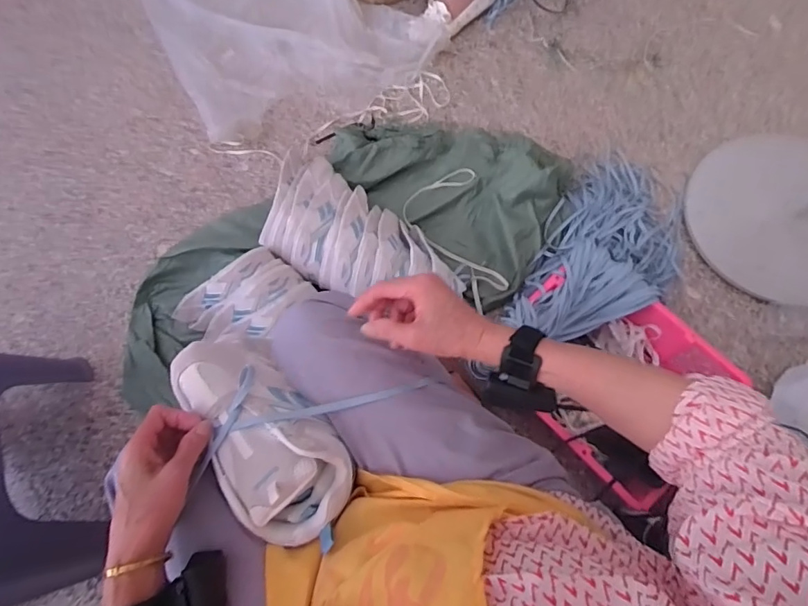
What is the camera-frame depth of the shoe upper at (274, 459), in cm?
48.8
